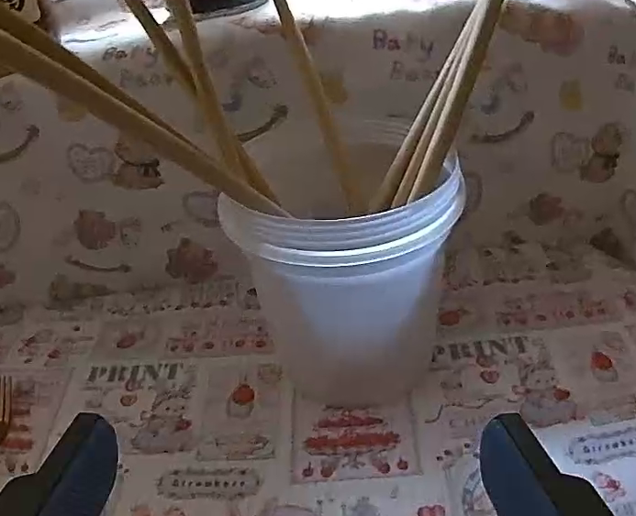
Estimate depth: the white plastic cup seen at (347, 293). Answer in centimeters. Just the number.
20.3
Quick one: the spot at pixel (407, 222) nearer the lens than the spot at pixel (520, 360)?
Yes
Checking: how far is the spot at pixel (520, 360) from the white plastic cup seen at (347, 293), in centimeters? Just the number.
11.1
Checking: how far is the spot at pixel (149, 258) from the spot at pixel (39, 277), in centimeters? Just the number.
7.4
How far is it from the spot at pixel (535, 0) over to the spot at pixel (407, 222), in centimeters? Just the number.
15.8
